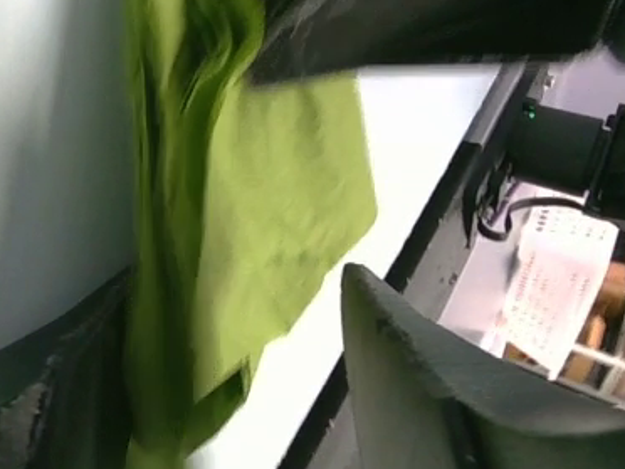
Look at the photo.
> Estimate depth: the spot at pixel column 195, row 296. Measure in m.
0.144 metres.
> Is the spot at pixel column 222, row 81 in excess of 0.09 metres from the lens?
Yep.
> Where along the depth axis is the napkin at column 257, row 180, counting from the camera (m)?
0.171 metres.
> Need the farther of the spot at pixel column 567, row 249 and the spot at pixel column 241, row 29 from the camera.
The spot at pixel column 567, row 249.
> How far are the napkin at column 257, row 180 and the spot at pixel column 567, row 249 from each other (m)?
0.790 metres.
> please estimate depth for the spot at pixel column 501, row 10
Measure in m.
0.153 metres.
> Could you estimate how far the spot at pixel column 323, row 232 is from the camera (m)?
0.205 metres.
